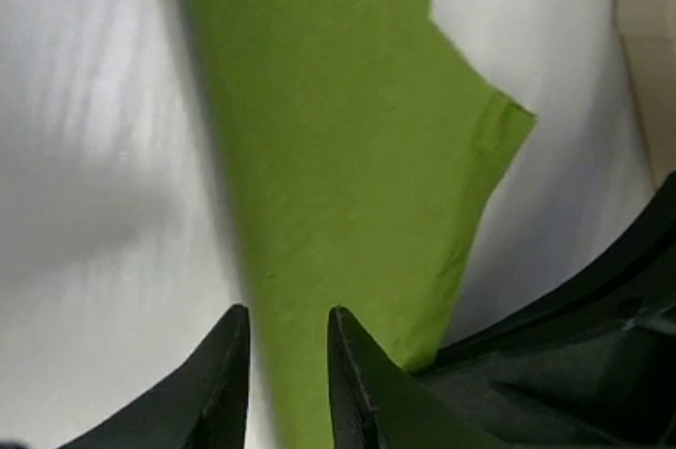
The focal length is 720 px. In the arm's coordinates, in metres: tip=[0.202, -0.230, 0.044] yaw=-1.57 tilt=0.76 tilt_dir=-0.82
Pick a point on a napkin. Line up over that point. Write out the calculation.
Napkin: at (366, 146)
Going straight down, the gripper lands at: (201, 269)
Offset right in the image ≈ 0.043 m
Offset up in the image ≈ 0.027 m
Image right, in the arm's axes = (cos(yaw), sin(yaw)) = (cos(-1.57), sin(-1.57)) = (0.001, -1.000)
Image up, in the arm's axes = (-sin(yaw), cos(yaw)) = (1.000, 0.001)
Move = offset right × image right + offset up × image up = 0.043 × (0.001, -1.000) + 0.027 × (1.000, 0.001) = (0.027, -0.043) m
Goal = tip + move = (0.202, -0.230) + (0.027, -0.043) = (0.229, -0.273) m
Distance to move = √(0.027² + (-0.043)²) = 0.051 m
Lined up already (within 0.02 m)? 0.051 ≥ 0.02, so no
